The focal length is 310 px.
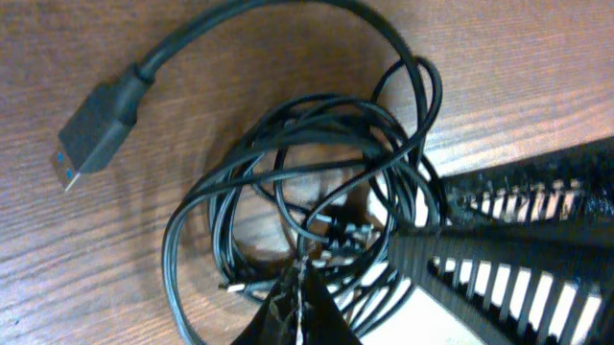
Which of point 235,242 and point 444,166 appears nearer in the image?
point 235,242

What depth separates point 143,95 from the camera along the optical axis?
10.4 cm

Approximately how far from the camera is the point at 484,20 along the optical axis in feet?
0.560

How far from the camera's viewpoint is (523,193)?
130mm

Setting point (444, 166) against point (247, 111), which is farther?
point (444, 166)

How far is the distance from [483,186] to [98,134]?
0.491 feet

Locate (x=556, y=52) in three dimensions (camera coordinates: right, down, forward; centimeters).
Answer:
(16.9, -8.2, 20.9)

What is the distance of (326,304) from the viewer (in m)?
0.069

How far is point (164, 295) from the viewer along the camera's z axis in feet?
0.419

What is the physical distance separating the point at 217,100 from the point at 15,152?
0.064 meters

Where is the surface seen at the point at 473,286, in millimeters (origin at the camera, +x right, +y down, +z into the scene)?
(54, 37, 101)

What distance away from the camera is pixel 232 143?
124 mm

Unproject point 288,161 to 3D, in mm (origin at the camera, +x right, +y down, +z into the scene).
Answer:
(-9, -5, 138)

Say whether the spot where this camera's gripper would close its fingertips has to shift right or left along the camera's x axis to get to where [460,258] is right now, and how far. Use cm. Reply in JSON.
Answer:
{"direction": "right", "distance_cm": 4.9}

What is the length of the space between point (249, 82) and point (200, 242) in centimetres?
6.8

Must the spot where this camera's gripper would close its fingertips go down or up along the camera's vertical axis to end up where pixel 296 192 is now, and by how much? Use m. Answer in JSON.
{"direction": "up", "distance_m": 0.025}

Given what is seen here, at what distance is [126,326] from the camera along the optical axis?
0.124 metres

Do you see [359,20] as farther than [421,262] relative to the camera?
Yes

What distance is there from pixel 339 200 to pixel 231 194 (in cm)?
5.7

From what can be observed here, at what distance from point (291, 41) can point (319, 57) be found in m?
0.014

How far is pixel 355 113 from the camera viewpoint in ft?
0.460

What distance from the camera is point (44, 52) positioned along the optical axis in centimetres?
9.2

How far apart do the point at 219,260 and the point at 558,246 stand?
11.2 centimetres

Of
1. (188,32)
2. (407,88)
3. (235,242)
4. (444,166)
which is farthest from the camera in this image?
(444,166)

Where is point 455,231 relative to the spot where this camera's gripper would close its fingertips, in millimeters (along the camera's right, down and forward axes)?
(48, -15, 4)

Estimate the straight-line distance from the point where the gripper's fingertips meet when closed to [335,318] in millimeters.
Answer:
33

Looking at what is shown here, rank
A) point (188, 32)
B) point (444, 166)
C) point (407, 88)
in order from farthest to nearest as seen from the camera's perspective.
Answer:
1. point (444, 166)
2. point (407, 88)
3. point (188, 32)
